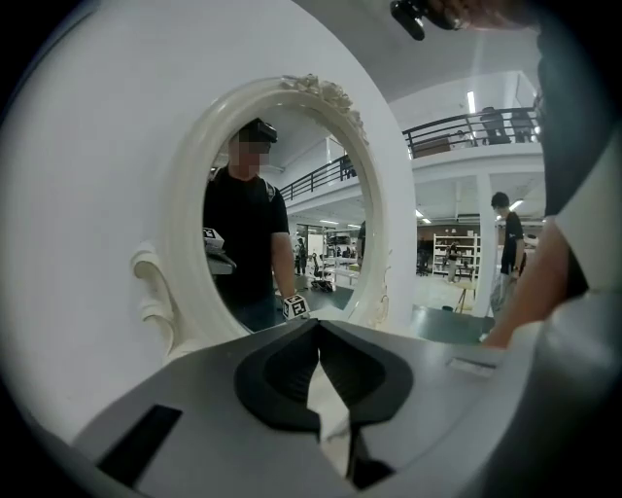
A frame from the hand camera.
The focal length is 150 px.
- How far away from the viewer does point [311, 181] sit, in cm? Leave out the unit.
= 501.4
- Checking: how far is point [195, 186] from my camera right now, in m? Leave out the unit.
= 0.138
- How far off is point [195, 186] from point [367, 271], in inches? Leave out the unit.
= 18.9
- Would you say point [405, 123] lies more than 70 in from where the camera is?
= Yes.
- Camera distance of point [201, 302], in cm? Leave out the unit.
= 14.3
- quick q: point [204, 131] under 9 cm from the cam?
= No.
